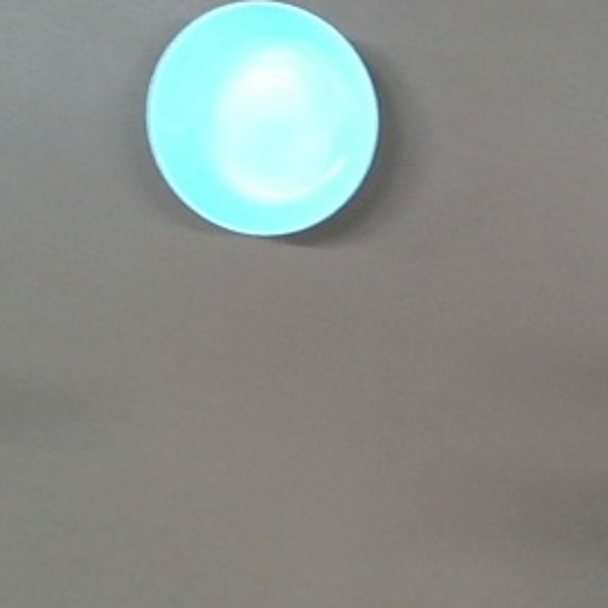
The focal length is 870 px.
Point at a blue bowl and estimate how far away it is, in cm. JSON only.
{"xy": [264, 118], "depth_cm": 49.0}
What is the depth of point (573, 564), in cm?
54.0
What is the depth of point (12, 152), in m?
0.502
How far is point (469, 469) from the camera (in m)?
0.530
